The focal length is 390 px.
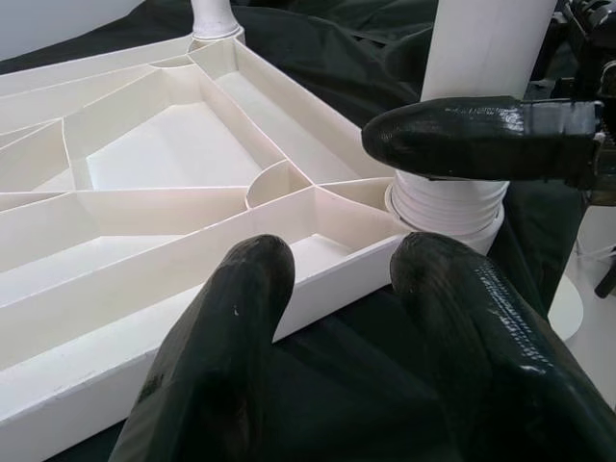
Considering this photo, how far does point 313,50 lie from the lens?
31.4 cm

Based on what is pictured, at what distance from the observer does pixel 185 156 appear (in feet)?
0.658

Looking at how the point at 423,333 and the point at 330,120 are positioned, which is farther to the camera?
the point at 330,120

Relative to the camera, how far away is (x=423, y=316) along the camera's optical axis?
0.072m

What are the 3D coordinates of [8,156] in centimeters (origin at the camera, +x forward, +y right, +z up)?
(17.5, -13.8, 3.1)

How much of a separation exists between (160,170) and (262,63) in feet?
0.319

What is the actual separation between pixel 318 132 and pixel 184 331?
16.3 cm

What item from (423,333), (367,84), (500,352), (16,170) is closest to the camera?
(500,352)

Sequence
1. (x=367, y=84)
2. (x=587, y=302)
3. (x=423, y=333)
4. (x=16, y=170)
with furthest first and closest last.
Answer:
(x=587, y=302)
(x=367, y=84)
(x=16, y=170)
(x=423, y=333)

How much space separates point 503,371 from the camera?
0.170ft

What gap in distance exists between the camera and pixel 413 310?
0.246ft

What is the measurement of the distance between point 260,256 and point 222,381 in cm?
2.5

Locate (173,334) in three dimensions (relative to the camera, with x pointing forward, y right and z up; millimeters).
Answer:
(60, -21, -16)

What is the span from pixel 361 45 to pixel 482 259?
0.281 metres

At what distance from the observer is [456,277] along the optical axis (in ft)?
0.215

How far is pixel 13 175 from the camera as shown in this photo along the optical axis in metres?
0.178

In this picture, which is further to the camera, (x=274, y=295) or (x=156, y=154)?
(x=156, y=154)

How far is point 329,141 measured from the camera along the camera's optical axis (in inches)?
7.83

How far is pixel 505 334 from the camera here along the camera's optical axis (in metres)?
0.054

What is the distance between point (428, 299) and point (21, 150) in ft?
0.638

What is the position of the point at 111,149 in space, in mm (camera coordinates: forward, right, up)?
(211, -110, 42)

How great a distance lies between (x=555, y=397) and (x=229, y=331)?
44mm

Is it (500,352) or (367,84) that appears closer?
(500,352)
